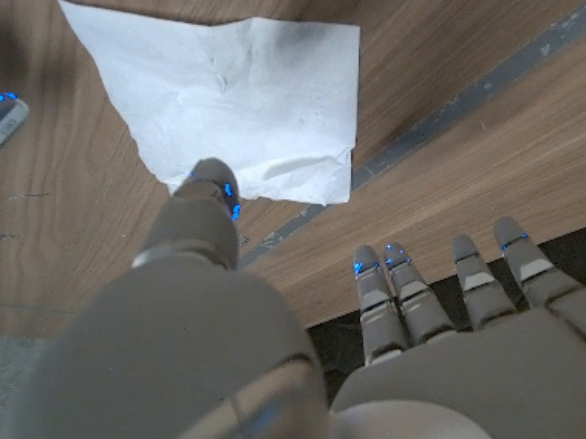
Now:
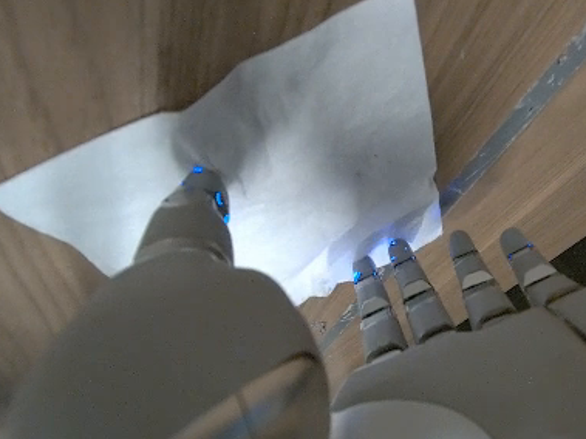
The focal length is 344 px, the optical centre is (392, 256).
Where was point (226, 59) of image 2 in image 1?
[245, 11]
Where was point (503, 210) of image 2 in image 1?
[405, 211]
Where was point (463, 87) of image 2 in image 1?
[383, 101]
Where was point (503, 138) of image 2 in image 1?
[408, 151]
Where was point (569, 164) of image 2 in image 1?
[456, 198]
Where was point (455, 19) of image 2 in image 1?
[383, 59]
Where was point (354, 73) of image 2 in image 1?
[316, 57]
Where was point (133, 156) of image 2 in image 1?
[166, 32]
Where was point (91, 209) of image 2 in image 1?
[122, 49]
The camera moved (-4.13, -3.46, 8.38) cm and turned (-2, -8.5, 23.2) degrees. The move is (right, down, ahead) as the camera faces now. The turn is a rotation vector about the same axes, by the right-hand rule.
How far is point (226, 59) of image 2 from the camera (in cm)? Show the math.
In image 1: (245, 11)
Lens distortion: small, but non-square pixels can throw off triangulation
Depth ≈ 10.2 cm
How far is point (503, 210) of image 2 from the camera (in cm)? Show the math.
In image 1: (405, 211)
Lens distortion: small
With the camera's turn undone = (405, 211) rotated by (2, 8.5, -23.2) degrees = (434, 187)
Shift in x = 434 - 503 = -69 px
Pixels from centre = 434 - 392 = 42 px
Depth = (focal length * move right - pixels from centre * move ahead) / shift = (344 * (-4.13) - 42 * 8.38) / (-69) = (-1420.72 - 351.96) / (-69) = -1772.68 / (-69) = 25.7 cm
